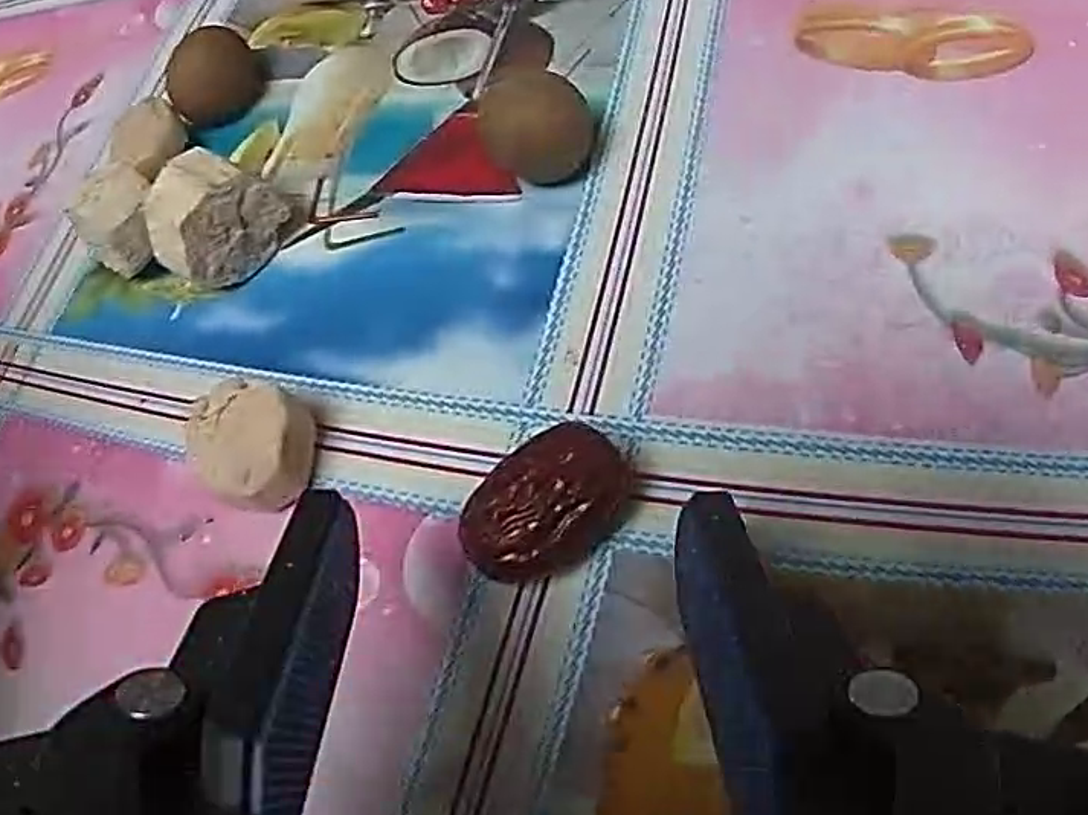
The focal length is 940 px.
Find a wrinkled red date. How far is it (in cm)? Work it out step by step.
Location: (556, 495)
Edges: (485, 573), (605, 438)
Apparent size = √((605 - 485)² + (573 - 438)²) = 181 px
Physical size ≈ 2.7 cm
Depth = focal length · physical size / apparent size = 940 · 2.7 / 181 = 14.0 cm
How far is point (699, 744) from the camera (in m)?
0.122
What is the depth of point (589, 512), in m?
0.136
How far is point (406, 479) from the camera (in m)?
0.161
